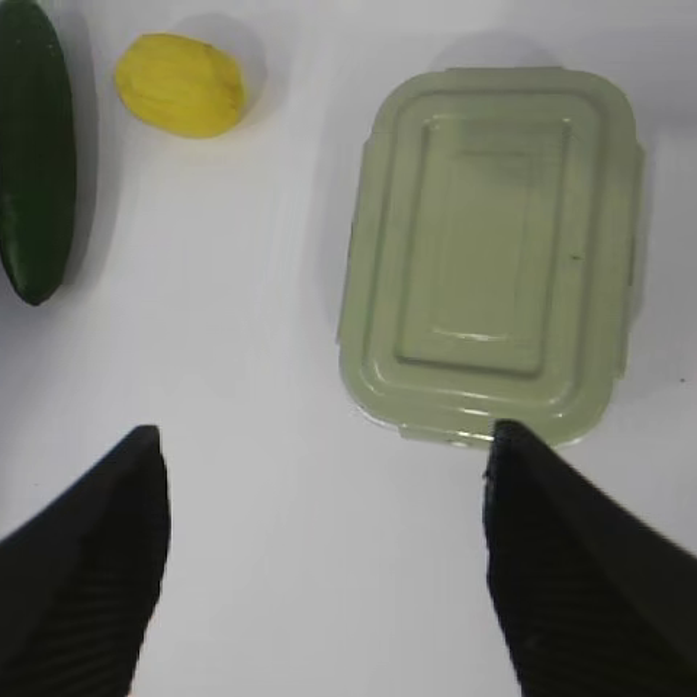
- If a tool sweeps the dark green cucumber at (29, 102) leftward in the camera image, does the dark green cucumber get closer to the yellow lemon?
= no
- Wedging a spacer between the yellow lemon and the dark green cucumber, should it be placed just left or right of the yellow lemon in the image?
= left
